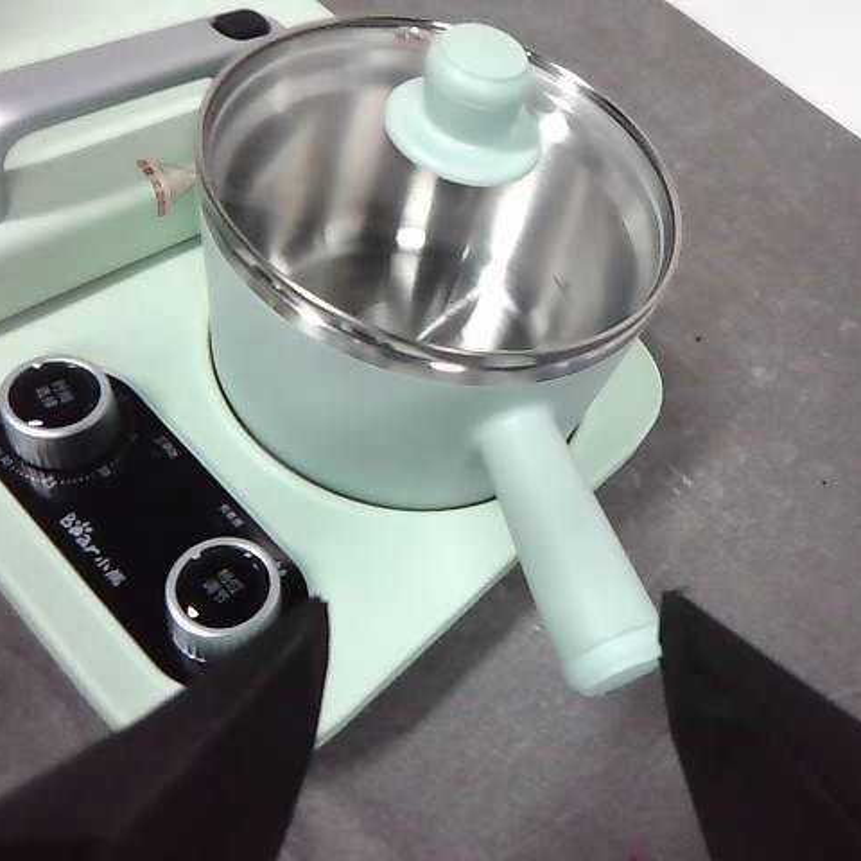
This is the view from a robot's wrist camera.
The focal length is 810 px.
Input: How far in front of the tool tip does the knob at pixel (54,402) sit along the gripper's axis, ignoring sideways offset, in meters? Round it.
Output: 0.14 meters
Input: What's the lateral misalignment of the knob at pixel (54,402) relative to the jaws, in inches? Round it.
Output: left 5 inches
